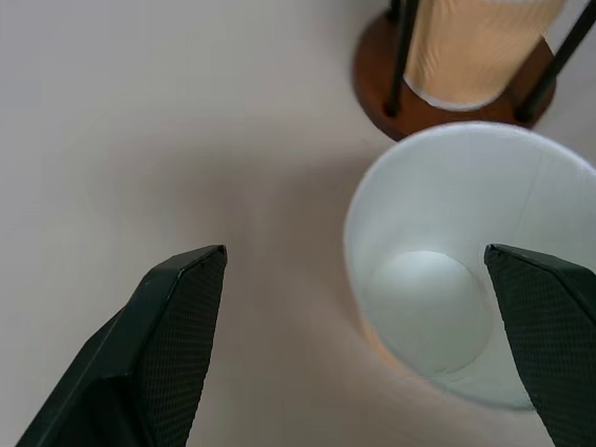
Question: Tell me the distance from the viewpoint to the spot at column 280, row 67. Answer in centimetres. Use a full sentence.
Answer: In camera coordinates, the spot at column 280, row 67 has a depth of 22.9 cm.

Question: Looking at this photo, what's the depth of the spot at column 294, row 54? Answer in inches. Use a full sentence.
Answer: Measured from the camera, the spot at column 294, row 54 is 9.1 in away.

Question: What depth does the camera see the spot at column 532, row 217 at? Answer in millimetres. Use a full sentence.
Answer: Seen from the camera, the spot at column 532, row 217 lies at a depth of 129 mm.

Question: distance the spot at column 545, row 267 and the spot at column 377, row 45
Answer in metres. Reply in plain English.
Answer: Straight-line distance, the spot at column 545, row 267 to the spot at column 377, row 45: 0.175 m.

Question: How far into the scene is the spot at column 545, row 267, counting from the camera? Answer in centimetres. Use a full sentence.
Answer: Seen from the camera, the spot at column 545, row 267 lies at a depth of 7.8 cm.

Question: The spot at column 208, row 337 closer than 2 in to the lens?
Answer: No.

